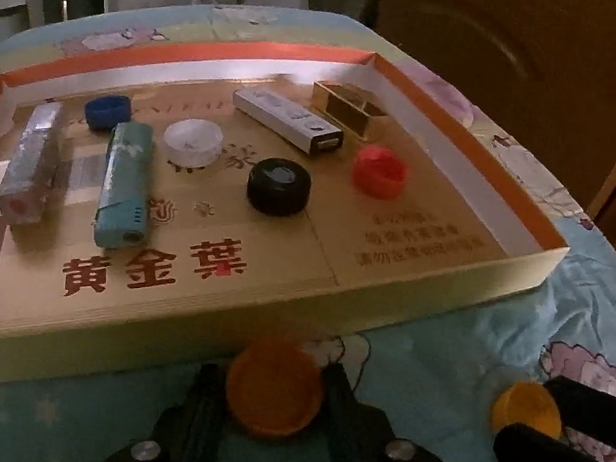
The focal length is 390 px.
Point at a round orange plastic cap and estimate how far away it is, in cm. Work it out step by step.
Pixel: (274, 398)
Edges: (236, 421), (312, 356)
Size in the image = √((312 - 236)² + (421 - 356)²) = 100 px
True size ≈ 3.1 cm
Depth = focal length · true size / size in the image = 390 · 3.1 / 100 = 12.1 cm
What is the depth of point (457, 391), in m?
0.13
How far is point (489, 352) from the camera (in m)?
0.14
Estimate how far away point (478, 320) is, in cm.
15.3
